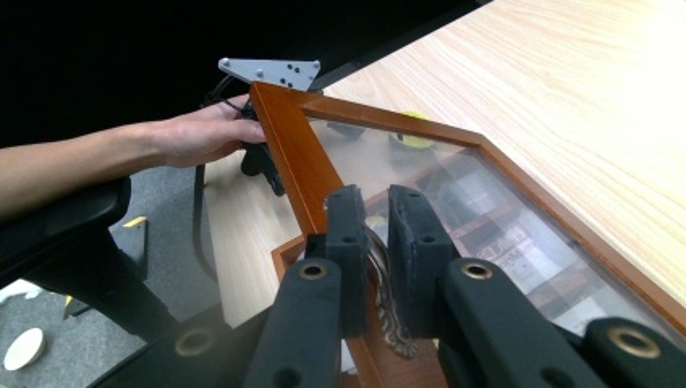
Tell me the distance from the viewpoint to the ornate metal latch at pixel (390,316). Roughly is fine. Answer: 4 inches
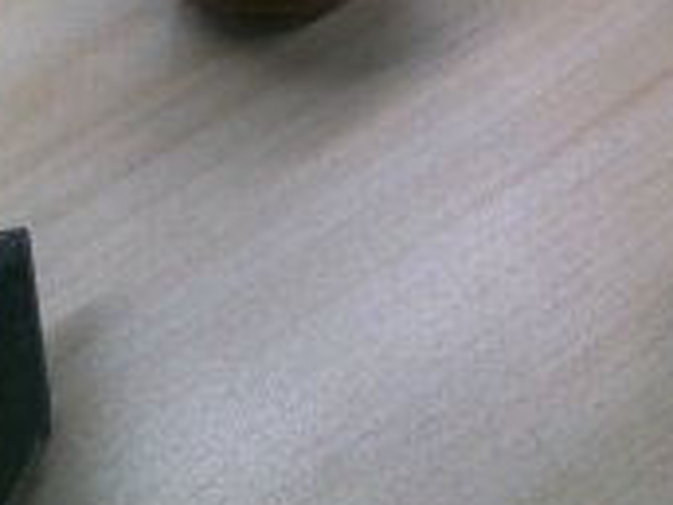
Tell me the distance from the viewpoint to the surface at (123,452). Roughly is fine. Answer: 4 inches
